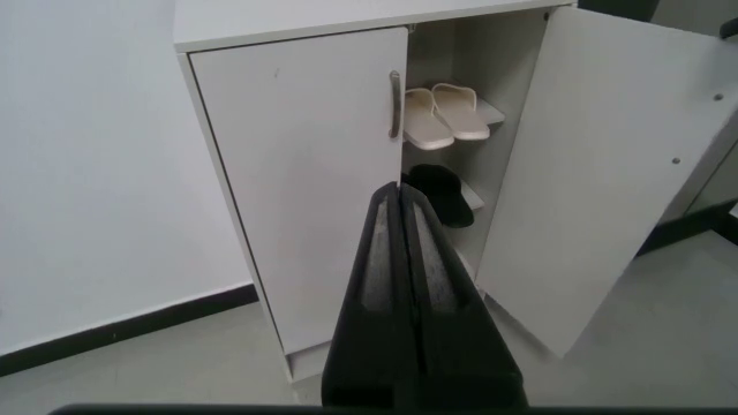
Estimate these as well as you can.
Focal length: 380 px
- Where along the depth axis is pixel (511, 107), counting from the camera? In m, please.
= 0.693
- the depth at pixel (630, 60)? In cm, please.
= 51.8
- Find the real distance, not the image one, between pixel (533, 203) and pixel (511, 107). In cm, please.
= 19.2
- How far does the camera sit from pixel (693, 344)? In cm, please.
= 102.4
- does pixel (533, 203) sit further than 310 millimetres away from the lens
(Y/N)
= Y.
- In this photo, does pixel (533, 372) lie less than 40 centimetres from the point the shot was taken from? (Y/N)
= N.
